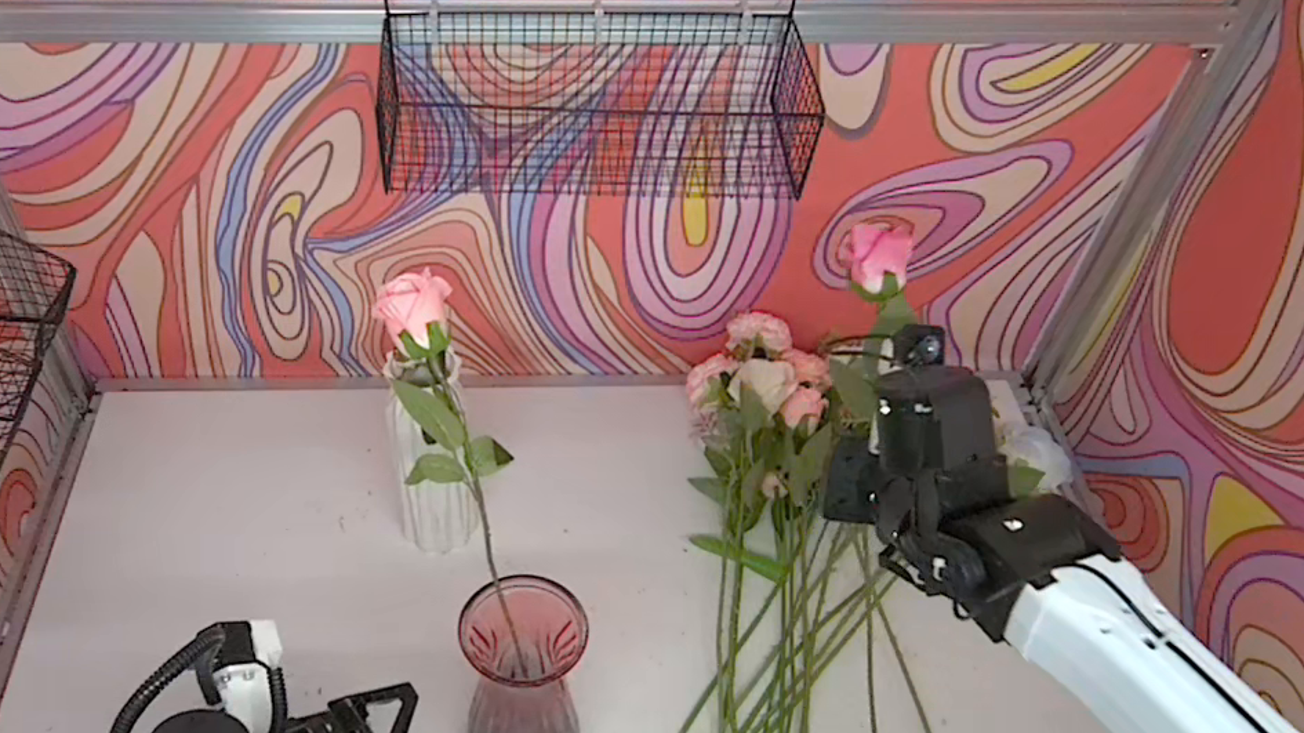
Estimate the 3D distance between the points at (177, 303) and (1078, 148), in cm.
100.5
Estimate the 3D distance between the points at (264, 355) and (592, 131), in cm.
48.6
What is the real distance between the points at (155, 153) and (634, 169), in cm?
50.1
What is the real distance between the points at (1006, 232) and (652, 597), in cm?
58.4
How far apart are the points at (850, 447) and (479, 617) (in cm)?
30.7
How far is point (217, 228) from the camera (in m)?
1.12
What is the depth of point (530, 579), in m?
0.80
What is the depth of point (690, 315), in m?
1.22
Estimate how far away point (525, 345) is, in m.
1.26
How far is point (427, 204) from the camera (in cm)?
110.3
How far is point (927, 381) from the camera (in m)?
0.63
